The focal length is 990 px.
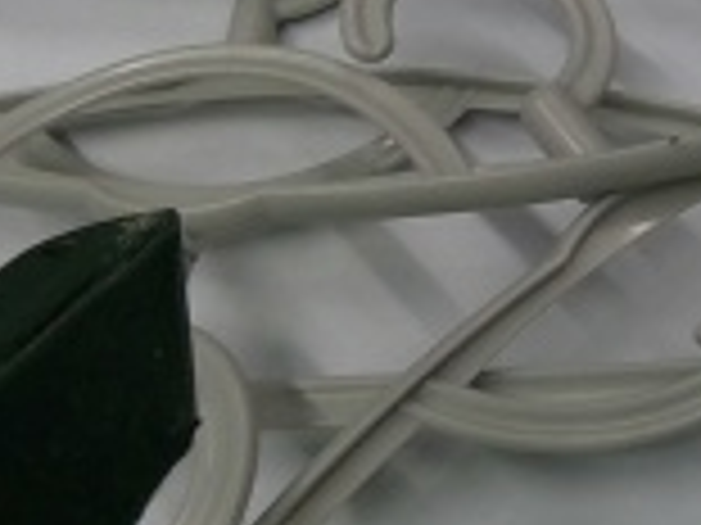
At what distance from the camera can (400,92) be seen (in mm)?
248

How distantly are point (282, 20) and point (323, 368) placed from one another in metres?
0.11

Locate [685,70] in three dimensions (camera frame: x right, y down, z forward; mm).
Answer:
(91, -53, 256)

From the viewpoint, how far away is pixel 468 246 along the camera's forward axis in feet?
0.79

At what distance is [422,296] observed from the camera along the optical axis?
9.24 inches

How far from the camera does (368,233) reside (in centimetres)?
24.6

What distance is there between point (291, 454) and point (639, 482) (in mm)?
74

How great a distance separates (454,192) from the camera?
211 millimetres

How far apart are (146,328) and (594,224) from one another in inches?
5.45

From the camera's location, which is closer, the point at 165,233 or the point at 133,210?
the point at 165,233

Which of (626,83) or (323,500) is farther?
(626,83)

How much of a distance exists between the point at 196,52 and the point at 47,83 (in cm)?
4.9

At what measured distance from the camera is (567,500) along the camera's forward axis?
203mm

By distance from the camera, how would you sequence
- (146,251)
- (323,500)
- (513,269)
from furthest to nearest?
(513,269)
(323,500)
(146,251)

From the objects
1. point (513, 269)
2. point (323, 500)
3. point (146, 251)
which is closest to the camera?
point (146, 251)

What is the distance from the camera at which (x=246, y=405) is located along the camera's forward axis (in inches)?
8.25

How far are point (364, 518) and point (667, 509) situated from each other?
0.06 m

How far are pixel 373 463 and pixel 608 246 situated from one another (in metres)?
0.07

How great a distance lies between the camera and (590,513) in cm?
20.1

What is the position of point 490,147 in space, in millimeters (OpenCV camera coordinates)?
(36, -30, 253)

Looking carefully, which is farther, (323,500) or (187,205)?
(187,205)

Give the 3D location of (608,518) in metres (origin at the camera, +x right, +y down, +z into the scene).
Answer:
(0.053, 0.052, 0.199)

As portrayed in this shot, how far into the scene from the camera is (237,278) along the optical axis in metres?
0.25
